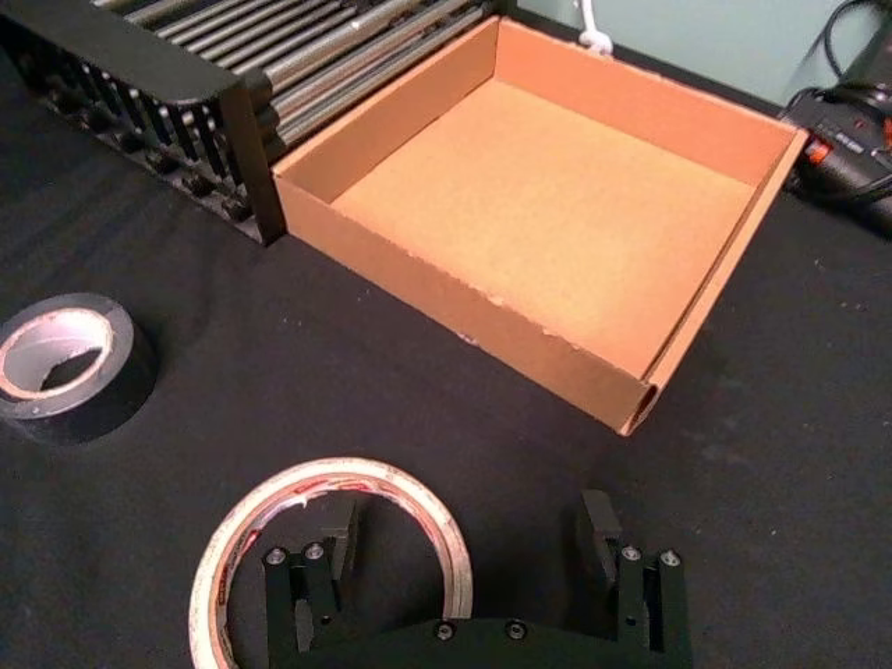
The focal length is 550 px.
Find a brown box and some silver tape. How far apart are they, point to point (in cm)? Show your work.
Brown box: at (448, 300), depth ≈ 23.8 cm
Silver tape: at (108, 385), depth ≈ 20.9 cm
Gap across the image ≈ 13.5 cm
Depth gap = 23.8 − 20.9 = 2.9 cm
Total distance = √(gap across the image² + depth gap²) = √(13.5² + 2.9²) = 13.8 cm
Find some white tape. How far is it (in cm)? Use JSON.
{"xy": [329, 478], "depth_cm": 21.0}
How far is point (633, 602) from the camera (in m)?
0.143
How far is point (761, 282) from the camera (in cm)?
27.7
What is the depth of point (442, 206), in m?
0.300
